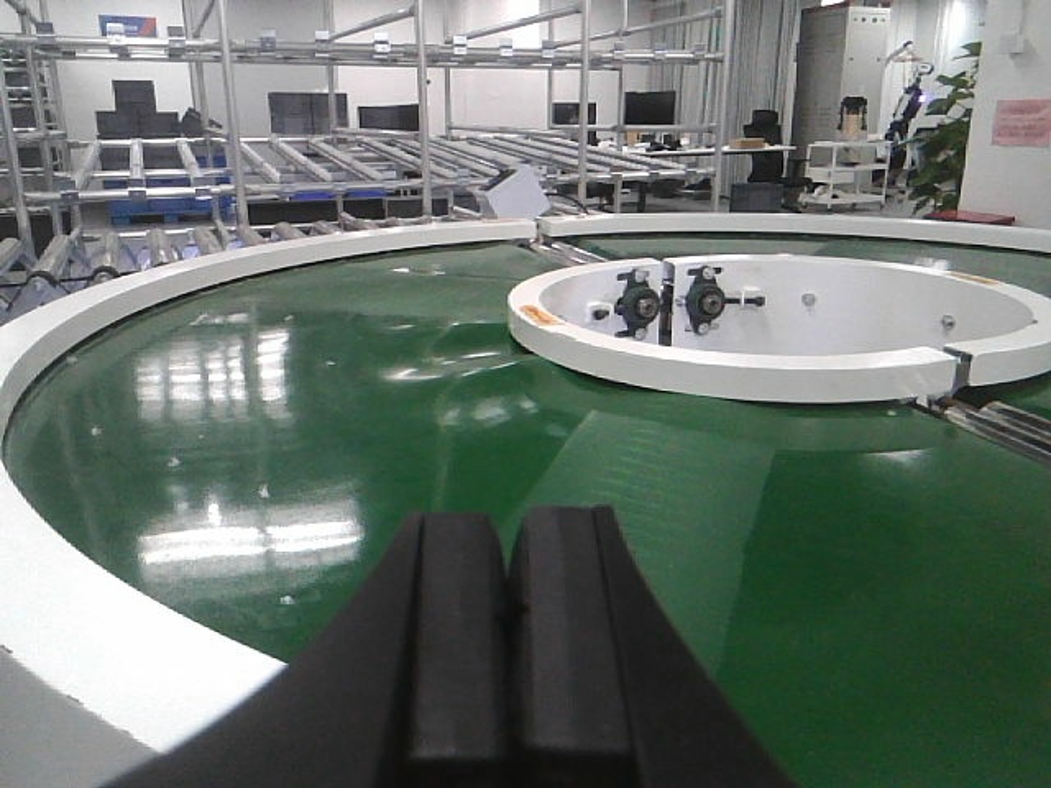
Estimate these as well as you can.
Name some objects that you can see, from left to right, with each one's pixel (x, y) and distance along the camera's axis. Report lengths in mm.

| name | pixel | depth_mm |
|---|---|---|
| white curved barrier | [99, 677] | 316 |
| black valve | [639, 304] | 1162 |
| black valve | [705, 301] | 1200 |
| white curved barrier | [746, 327] | 1227 |
| white curved barrier | [1014, 238] | 1471 |

